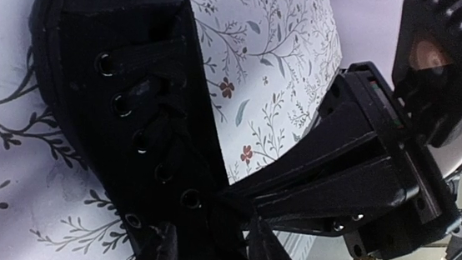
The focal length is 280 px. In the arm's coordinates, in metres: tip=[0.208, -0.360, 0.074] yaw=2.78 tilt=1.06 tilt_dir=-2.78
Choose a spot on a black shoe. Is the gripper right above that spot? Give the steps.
Black shoe: pixel (121, 77)
Where the gripper would land: (106, 200)
Error right in the picture ≈ -0.022 m (measured in the arm's xy plane; from this camera angle, the point appears right of the landing spot)
Error up in the picture ≈ 0.057 m
Picture right, in the arm's axes = (cos(yaw), sin(yaw)) = (cos(2.78), sin(2.78)) = (-0.935, 0.354)
Picture up, in the arm's axes = (-sin(yaw), cos(yaw)) = (-0.354, -0.935)
Move = error right × picture right + error up × picture up = -0.022 × (-0.935, 0.354) + 0.057 × (-0.354, -0.935) = (0.000, -0.061) m
New position = tip + move = (0.208, -0.360) + (0.000, -0.061) = (0.208, -0.421) m
Length of the move = √(0.000² + (-0.061)²) = 0.061 m
Lined up (within 0.02 m)? 0.061 ≥ 0.02, so no
